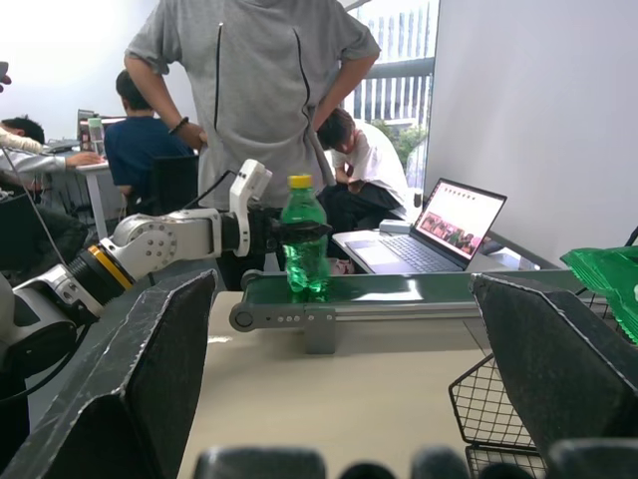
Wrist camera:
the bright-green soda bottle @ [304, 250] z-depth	52.4cm
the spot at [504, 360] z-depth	8.7cm
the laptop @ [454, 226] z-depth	114.1cm
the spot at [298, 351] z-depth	52.2cm
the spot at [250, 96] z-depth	95.9cm
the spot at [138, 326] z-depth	6.8cm
